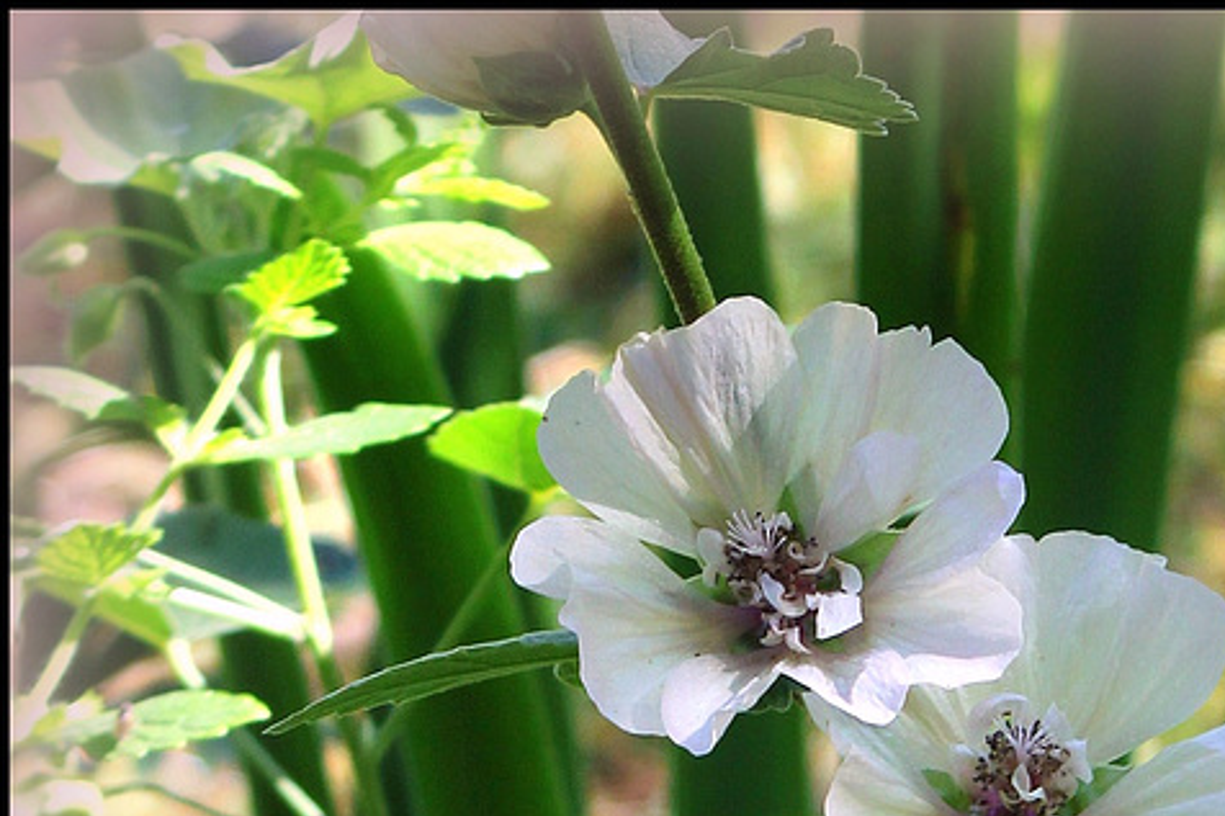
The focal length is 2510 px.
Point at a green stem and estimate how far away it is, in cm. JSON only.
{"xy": [639, 166], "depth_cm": 24.8}
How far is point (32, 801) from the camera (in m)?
0.358
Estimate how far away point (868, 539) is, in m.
0.263
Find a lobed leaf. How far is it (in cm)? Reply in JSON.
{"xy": [438, 675], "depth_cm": 24.7}
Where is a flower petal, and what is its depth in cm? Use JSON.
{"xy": [1115, 637], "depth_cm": 26.8}
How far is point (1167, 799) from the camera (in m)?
0.260
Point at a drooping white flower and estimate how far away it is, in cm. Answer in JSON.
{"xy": [778, 521], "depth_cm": 26.3}
